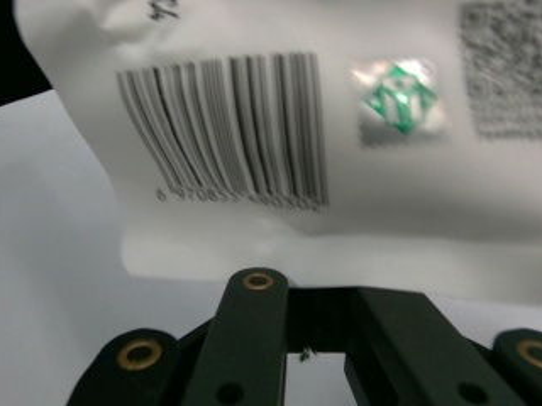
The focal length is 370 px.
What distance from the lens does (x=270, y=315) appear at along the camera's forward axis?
2.52 inches

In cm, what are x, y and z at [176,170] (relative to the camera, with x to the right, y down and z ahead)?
(-2.1, -0.7, 8.0)

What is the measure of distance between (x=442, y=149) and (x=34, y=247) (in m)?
0.210

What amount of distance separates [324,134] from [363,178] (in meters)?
0.011

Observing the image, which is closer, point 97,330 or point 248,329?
point 248,329

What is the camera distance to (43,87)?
32.8 cm

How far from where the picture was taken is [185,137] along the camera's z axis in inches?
2.95

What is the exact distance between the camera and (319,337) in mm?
81

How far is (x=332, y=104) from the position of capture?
2.47 inches

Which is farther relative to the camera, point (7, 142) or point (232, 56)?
point (7, 142)

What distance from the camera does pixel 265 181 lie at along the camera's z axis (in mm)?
76

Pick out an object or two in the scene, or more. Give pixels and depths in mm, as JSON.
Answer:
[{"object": "barcode", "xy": [237, 127], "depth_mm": 71}]

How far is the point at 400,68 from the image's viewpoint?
58 mm

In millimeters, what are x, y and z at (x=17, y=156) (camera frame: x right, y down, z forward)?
(-179, -33, 256)

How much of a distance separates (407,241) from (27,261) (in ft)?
0.644

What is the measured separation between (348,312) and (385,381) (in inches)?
0.67

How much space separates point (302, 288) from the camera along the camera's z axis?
81mm

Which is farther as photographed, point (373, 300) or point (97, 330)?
point (97, 330)
